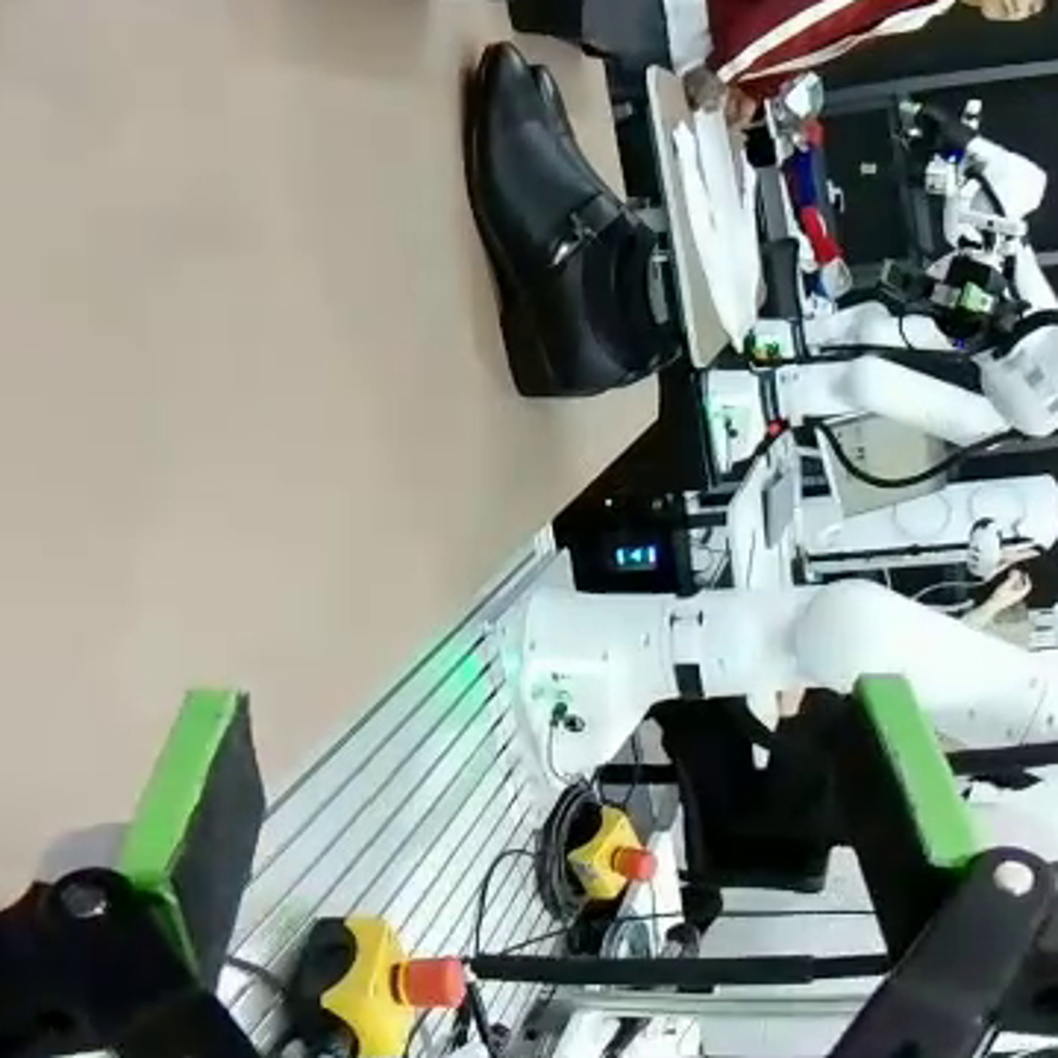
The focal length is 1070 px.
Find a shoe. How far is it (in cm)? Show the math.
Location: (568, 251)
Edges: (525, 59), (604, 388)
Size in the image = √((604 − 525)² + (388 − 59)²) = 338 px
Actual size ≈ 25.4 cm
Distance from the camera = focal length × actual size / size in the image = 1070 × 25.4 / 338 = 80.4 cm
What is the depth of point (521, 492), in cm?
78.2
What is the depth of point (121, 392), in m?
0.390
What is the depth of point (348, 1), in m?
0.601
